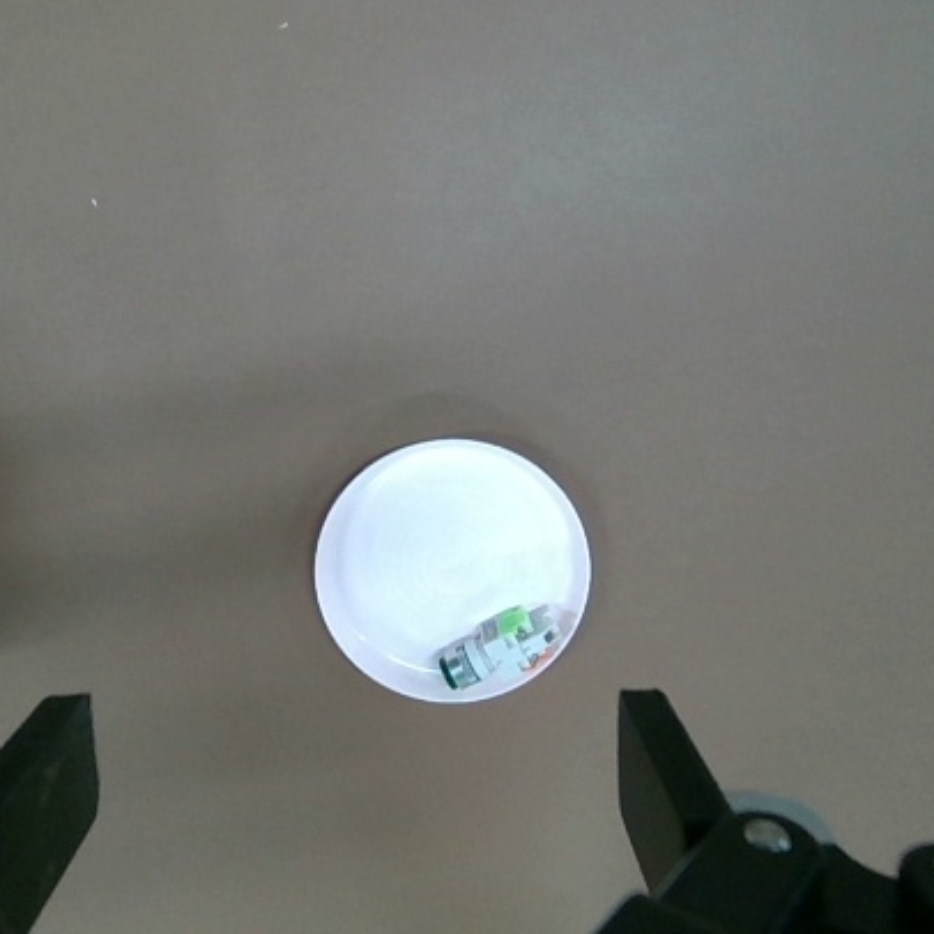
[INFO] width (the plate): 7.3 in
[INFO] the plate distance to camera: 23.9 in
